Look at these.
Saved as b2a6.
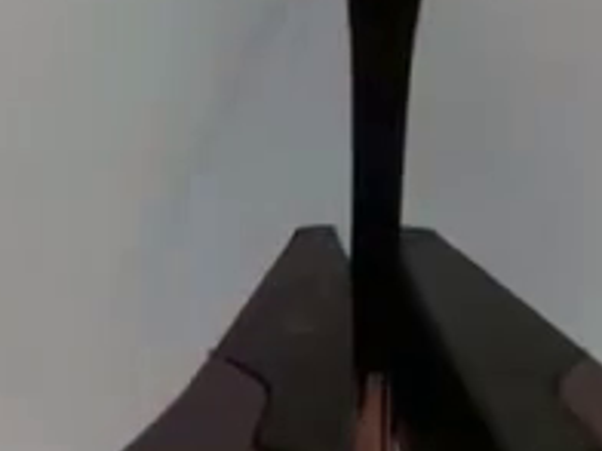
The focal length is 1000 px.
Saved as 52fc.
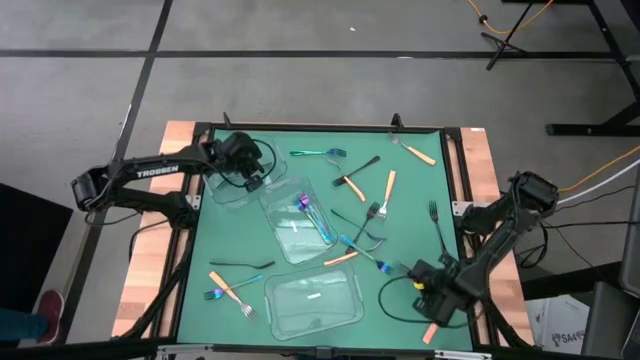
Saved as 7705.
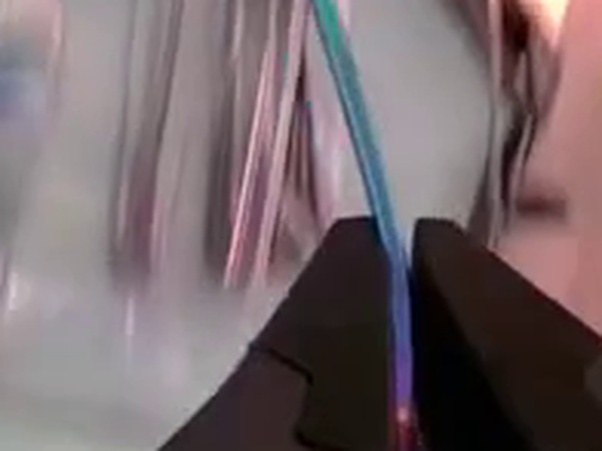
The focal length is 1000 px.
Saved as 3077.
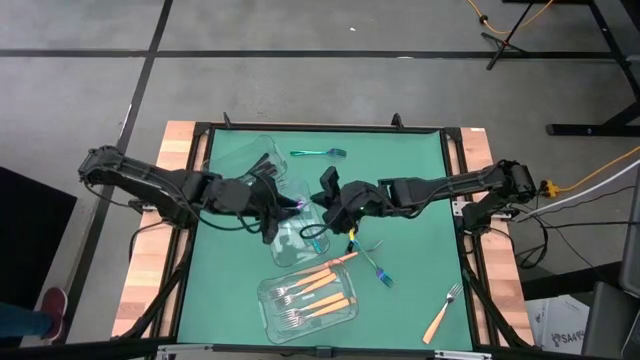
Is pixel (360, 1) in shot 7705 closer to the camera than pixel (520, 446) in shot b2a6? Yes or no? No
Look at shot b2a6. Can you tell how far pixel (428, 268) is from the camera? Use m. 0.091
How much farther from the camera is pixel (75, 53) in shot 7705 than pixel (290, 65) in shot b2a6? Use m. 0.249
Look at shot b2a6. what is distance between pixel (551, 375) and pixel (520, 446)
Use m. 0.009
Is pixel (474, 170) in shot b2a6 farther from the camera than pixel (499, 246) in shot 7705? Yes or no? No
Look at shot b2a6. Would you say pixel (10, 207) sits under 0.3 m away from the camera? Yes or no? Yes
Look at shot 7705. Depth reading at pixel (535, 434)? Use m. 0.064
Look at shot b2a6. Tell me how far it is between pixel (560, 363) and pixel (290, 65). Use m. 0.069
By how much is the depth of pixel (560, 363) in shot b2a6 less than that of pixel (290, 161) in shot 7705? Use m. 0.409
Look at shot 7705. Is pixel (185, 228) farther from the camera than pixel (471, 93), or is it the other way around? pixel (471, 93)
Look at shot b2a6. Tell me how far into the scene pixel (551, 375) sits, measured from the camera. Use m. 0.072
